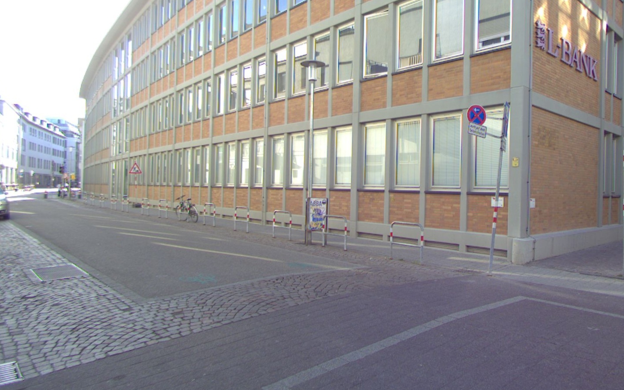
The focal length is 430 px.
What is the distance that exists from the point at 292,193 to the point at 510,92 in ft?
28.2

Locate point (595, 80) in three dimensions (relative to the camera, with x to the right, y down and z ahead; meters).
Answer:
(8.27, -3.20, 11.95)

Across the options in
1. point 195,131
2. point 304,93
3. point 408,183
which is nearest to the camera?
point 408,183

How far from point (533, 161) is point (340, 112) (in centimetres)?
630

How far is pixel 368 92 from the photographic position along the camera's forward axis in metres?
12.8

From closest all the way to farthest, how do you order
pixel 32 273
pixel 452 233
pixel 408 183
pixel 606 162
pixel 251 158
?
pixel 32 273 → pixel 452 233 → pixel 408 183 → pixel 606 162 → pixel 251 158

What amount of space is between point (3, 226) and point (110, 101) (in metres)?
27.5

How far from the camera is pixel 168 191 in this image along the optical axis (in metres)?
26.1

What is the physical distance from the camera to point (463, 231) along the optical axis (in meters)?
10.3

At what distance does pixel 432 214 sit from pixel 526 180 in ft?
8.43

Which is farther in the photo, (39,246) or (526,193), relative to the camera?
(39,246)

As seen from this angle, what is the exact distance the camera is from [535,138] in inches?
376

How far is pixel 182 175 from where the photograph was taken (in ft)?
79.5

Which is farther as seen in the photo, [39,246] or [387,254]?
[39,246]

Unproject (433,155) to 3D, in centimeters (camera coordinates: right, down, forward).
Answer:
(317, -98, 1110)

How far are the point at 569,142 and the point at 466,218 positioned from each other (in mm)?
3583

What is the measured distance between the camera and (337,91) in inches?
546

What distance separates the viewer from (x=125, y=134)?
117ft

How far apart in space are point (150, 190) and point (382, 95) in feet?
68.2

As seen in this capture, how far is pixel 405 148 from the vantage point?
39.0ft

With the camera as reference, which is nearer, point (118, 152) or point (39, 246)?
point (39, 246)

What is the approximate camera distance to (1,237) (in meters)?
12.4

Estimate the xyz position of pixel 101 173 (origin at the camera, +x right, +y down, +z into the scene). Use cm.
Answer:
(-2052, -205, 4424)
